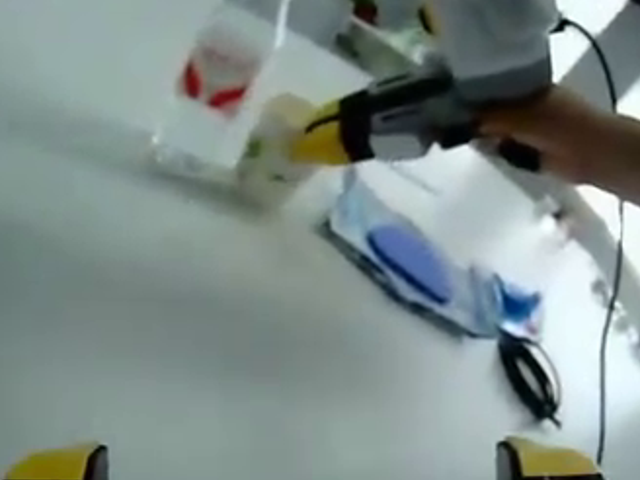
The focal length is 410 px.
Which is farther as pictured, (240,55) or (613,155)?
(240,55)

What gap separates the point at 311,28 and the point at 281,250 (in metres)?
1.226

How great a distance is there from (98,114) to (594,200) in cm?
291.6

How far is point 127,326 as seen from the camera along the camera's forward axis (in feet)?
0.637

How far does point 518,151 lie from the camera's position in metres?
0.244

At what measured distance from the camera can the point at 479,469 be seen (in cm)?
27.2

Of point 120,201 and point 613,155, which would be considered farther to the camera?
point 120,201

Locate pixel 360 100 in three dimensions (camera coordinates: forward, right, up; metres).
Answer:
(0.271, 0.028, 0.095)

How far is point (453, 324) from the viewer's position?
1.304 feet

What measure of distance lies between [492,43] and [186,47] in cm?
45.7

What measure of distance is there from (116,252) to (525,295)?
1.638 feet

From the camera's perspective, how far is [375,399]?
0.264 meters

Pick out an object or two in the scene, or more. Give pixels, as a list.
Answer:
- clear sheet [406,262]
- black cable [527,373]

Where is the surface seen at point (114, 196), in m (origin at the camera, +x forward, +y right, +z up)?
(0.251, -0.136, 0.031)

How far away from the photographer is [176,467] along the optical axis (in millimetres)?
158

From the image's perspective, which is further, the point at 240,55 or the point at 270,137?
the point at 270,137

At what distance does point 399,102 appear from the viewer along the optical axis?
252mm

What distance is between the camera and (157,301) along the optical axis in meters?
0.217
